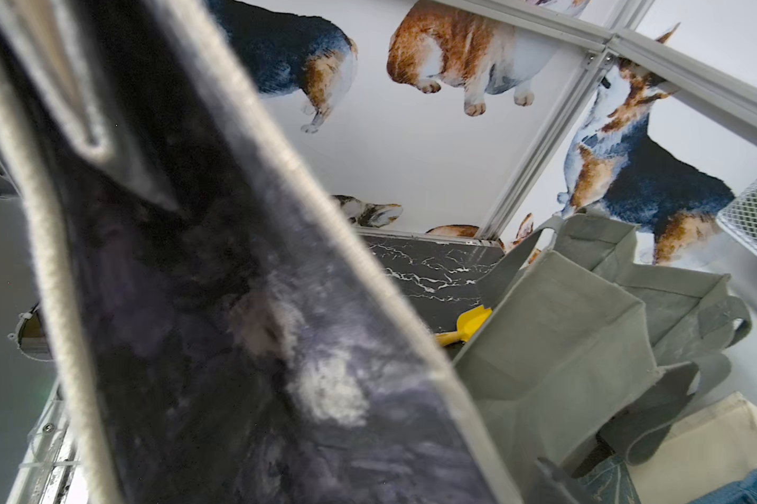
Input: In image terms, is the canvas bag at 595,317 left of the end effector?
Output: no
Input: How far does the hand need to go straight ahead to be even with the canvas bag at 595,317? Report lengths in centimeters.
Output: approx. 22.3 cm
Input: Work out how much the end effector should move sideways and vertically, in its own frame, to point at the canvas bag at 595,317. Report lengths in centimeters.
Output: 22.7 cm right, 9.6 cm down
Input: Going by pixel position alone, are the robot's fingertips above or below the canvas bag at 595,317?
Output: below
